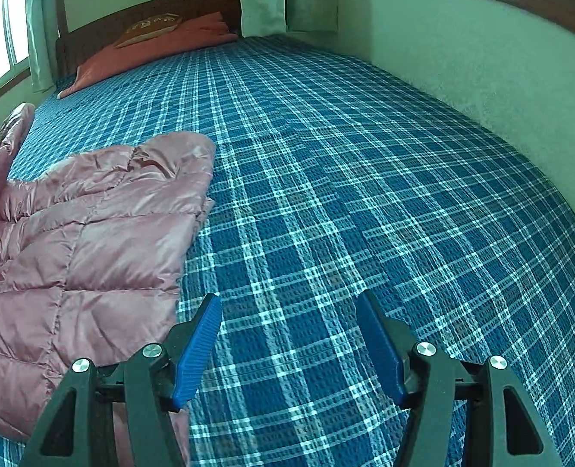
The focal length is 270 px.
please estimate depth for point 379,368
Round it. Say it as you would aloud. eight centimetres
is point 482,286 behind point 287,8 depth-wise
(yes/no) no
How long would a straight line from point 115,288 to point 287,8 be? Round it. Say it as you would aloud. eighty-six centimetres
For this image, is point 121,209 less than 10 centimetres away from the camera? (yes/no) no
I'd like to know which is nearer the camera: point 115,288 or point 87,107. point 115,288
